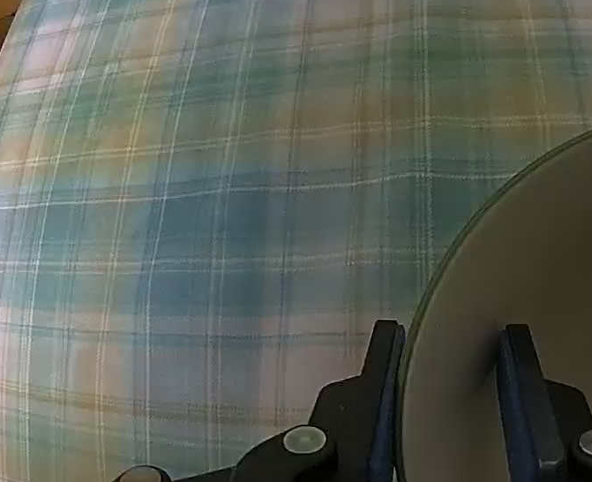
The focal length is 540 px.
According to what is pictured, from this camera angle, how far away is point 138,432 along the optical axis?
0.215 meters

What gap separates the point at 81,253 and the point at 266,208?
97 mm

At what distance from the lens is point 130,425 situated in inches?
8.53

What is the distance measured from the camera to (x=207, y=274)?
226 millimetres

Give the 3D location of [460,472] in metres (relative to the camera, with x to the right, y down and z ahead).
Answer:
(0.032, 0.049, 0.103)

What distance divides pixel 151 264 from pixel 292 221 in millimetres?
68

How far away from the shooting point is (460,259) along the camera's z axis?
0.102 meters

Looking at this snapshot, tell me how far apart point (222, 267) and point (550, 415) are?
163 millimetres

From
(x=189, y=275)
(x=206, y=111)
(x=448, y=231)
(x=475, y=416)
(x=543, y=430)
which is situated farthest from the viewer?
(x=206, y=111)

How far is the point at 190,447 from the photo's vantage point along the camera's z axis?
207 mm

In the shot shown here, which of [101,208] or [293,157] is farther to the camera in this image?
[101,208]

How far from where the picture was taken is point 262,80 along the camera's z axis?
24.9 cm

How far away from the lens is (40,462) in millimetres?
225

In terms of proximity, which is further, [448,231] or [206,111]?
[206,111]

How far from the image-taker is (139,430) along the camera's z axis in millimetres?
215

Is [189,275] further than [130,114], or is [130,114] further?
[130,114]

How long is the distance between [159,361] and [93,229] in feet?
0.241

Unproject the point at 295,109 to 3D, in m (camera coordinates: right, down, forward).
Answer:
(-0.002, -0.058, 0.238)

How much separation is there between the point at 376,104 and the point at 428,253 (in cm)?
7.1

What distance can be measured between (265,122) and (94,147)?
0.314 ft

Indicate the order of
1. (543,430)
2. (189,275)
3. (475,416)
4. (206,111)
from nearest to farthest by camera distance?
1. (543,430)
2. (475,416)
3. (189,275)
4. (206,111)

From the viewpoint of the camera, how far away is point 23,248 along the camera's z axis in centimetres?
26.1

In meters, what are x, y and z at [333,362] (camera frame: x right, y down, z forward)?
(0.013, 0.045, 0.200)
